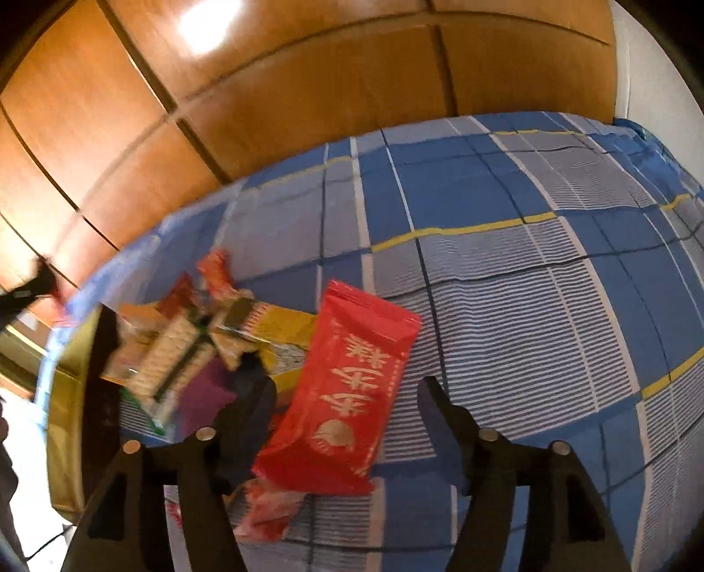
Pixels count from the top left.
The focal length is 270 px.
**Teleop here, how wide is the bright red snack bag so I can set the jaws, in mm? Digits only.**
50

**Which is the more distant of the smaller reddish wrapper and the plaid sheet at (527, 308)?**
plaid sheet

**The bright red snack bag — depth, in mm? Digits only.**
128

